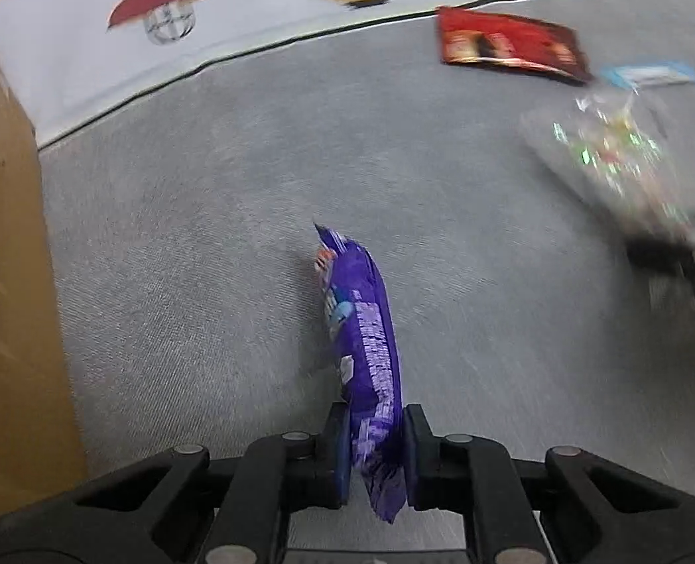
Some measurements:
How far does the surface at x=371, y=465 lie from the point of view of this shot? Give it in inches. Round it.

Roughly 5 inches from the viewpoint.

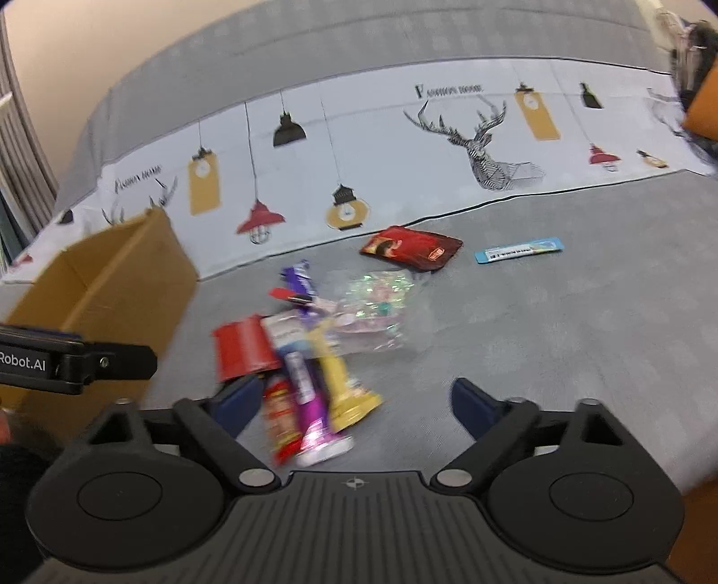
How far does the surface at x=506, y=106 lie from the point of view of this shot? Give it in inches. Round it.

Roughly 19 inches from the viewpoint.

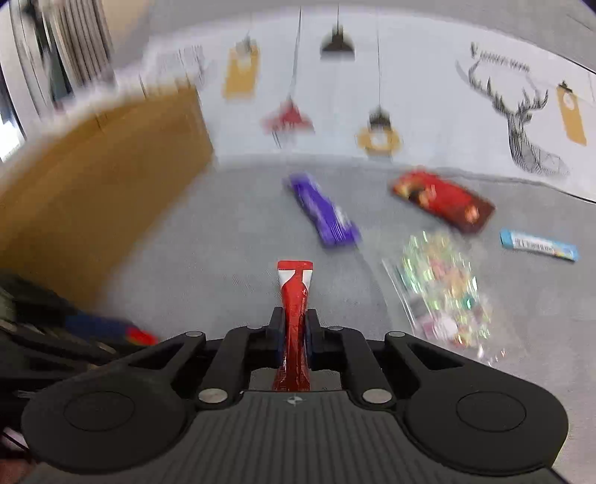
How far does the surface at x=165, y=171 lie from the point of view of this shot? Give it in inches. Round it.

Roughly 12 inches from the viewpoint.

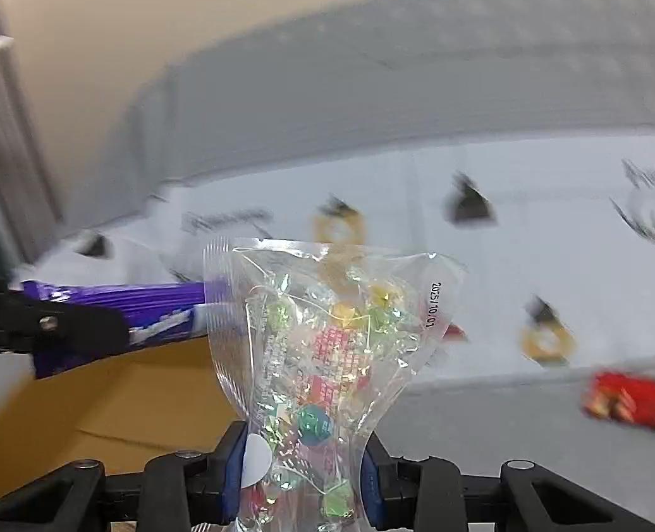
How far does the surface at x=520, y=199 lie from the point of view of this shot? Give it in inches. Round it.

Roughly 22 inches from the viewpoint.

